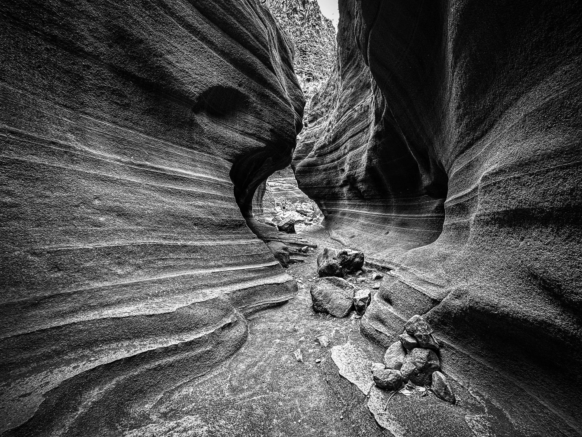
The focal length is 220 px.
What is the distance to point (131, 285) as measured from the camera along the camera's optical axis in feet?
8.07

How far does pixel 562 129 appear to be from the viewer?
1662 mm

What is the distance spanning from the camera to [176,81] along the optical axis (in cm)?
354

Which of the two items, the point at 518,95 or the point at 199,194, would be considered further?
the point at 199,194

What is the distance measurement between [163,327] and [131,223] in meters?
1.32

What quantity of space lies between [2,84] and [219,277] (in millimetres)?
3037

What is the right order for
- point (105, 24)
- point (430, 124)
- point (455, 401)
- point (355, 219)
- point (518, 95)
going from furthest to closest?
point (355, 219) → point (430, 124) → point (105, 24) → point (518, 95) → point (455, 401)

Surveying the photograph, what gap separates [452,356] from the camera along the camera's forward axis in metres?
2.01

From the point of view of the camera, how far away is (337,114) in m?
10.0

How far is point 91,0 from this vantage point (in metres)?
2.78

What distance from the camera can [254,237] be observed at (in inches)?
170

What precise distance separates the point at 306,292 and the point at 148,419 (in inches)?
114

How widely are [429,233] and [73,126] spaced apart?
23.6 ft

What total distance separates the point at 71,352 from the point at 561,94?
451cm

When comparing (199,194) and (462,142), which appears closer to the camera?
(462,142)

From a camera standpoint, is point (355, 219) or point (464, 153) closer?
point (464, 153)

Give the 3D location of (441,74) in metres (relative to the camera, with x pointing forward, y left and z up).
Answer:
(3.29, -2.27, 2.17)

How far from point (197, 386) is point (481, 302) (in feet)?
8.84

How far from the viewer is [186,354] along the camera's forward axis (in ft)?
7.48

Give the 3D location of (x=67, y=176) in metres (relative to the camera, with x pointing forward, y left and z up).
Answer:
(2.42, 2.44, 0.45)

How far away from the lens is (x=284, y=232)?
1088 centimetres

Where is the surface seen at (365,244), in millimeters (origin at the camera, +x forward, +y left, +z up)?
(7967, -2711, -941)

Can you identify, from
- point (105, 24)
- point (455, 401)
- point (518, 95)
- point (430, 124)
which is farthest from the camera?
point (430, 124)
